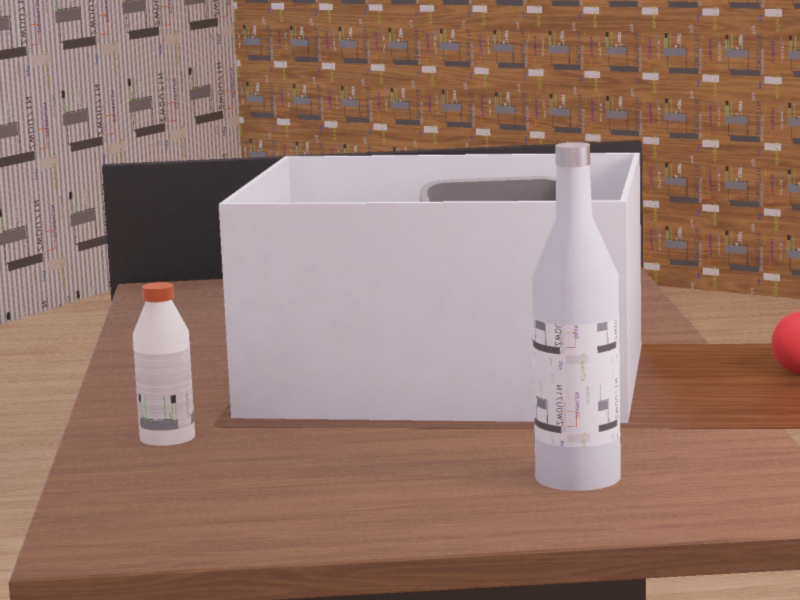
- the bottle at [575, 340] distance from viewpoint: 5.6 feet
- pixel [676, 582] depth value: 10.9 feet
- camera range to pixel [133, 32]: 18.8 feet
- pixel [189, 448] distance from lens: 6.2 feet
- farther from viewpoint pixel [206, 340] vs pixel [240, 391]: pixel [206, 340]
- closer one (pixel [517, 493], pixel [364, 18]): pixel [517, 493]
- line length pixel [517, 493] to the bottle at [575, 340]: 0.5 feet
